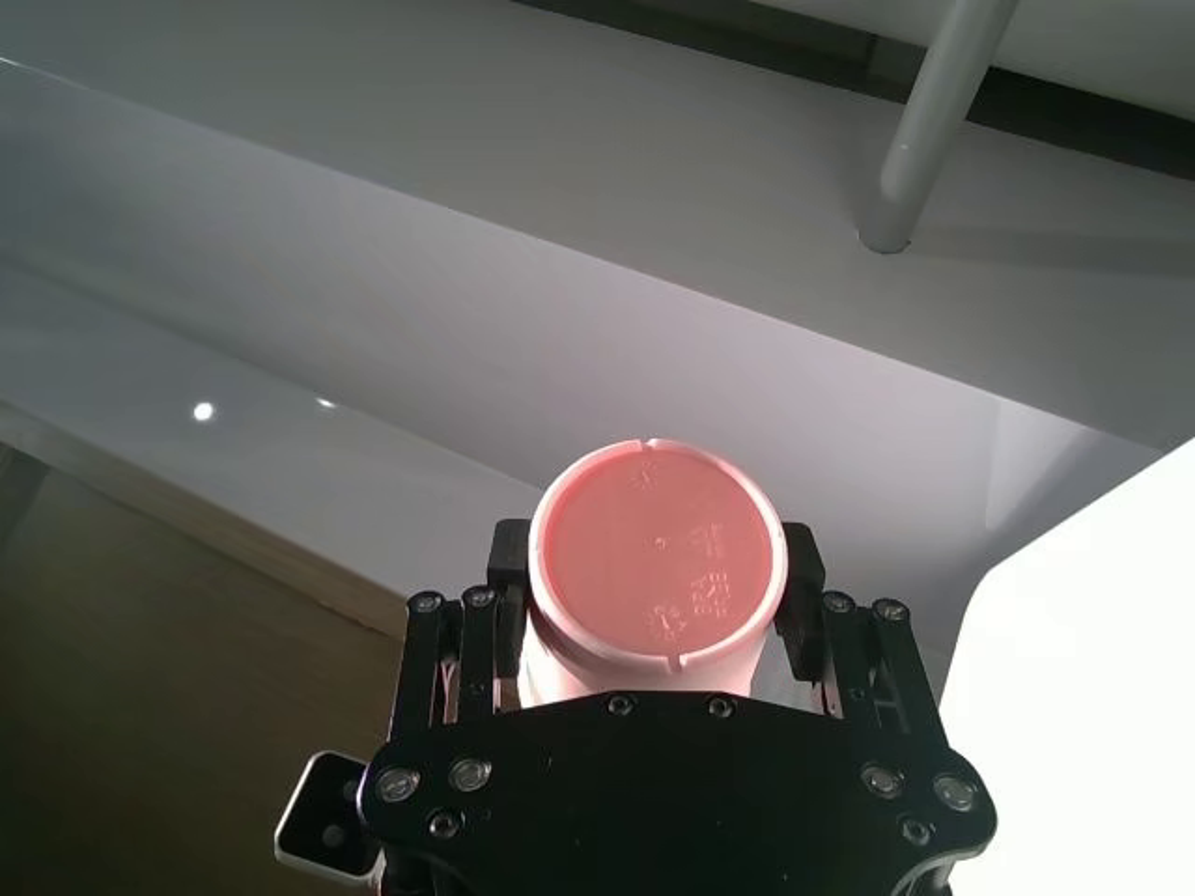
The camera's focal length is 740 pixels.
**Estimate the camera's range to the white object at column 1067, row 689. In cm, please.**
Approximately 51 cm.

